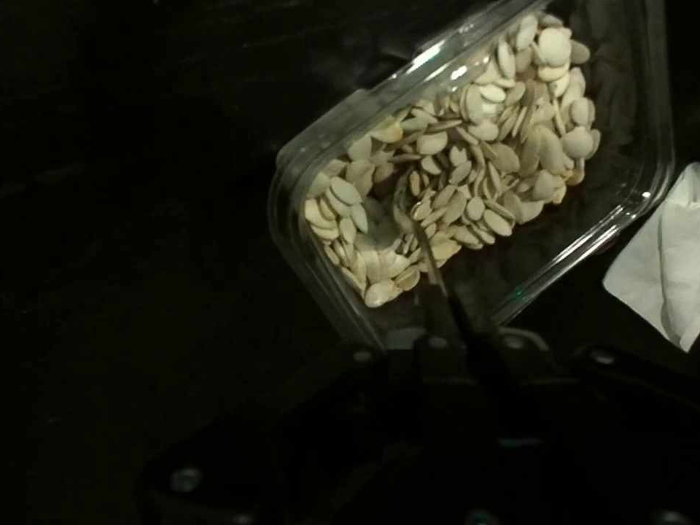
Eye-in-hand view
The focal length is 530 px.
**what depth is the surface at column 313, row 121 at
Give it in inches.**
9.8

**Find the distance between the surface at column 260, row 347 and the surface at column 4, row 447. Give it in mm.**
128

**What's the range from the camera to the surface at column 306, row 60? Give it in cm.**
23.7

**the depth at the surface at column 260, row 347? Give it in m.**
0.291

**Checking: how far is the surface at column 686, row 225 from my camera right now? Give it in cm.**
40.1

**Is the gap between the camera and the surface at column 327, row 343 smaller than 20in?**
Yep

